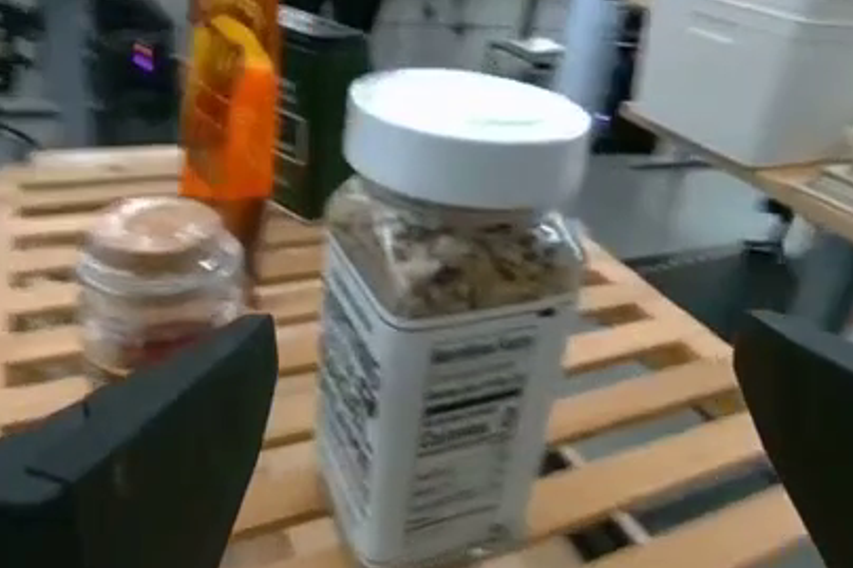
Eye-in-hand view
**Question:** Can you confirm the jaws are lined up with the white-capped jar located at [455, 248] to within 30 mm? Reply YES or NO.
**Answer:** YES.

